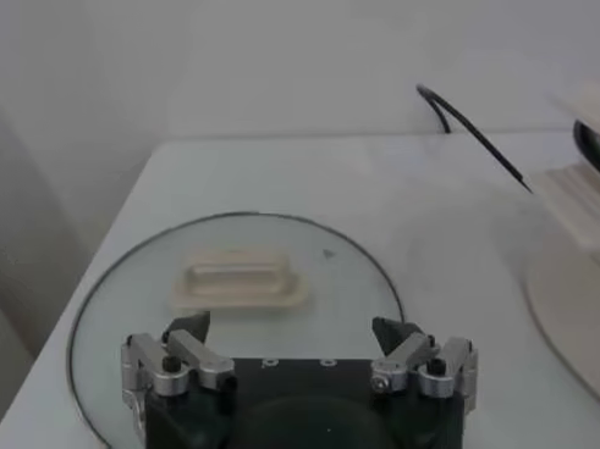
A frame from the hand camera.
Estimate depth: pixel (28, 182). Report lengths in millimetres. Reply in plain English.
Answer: Along the camera's viewing axis, pixel (28, 182) is 625 millimetres out.
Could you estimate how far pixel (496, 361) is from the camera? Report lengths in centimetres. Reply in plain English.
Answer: Pixel (496, 361) sits 30.8 centimetres from the camera.
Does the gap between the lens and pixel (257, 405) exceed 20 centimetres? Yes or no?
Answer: No.
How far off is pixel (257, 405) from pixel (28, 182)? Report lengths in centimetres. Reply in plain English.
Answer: Between pixel (28, 182) and pixel (257, 405), the distance is 66.7 centimetres.
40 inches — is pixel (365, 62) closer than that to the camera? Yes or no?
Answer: Yes.
